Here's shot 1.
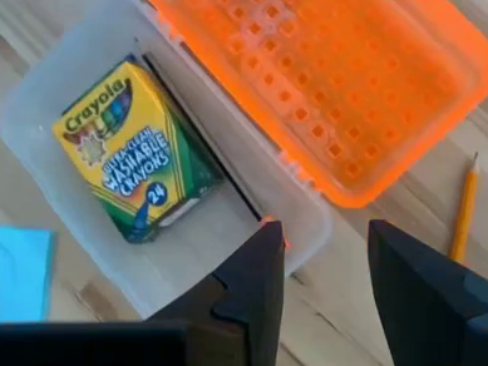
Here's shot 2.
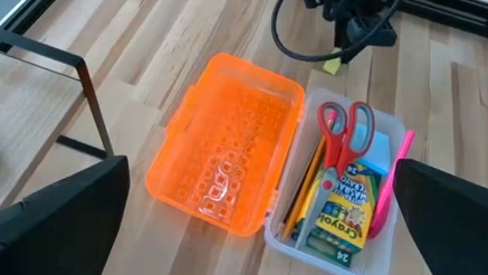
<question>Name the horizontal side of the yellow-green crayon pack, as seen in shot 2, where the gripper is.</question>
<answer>left</answer>
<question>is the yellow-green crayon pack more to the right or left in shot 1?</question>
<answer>left</answer>
